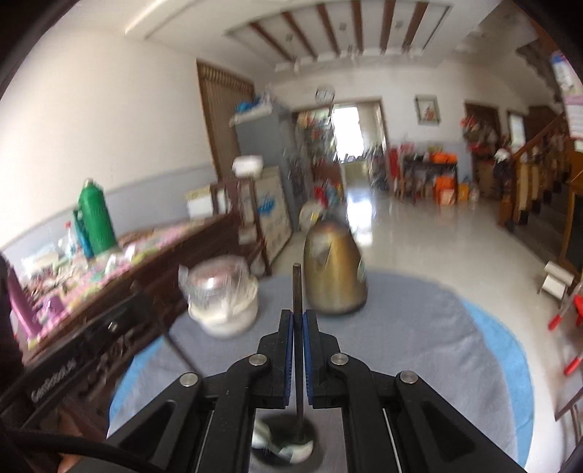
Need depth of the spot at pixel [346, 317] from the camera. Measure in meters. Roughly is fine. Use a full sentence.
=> In this image, the depth of the spot at pixel [346, 317] is roughly 0.5 m.
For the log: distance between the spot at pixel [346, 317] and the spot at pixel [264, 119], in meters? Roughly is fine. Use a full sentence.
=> The actual distance between the spot at pixel [346, 317] and the spot at pixel [264, 119] is close to 2.7 m.
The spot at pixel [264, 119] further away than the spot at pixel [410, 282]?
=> yes
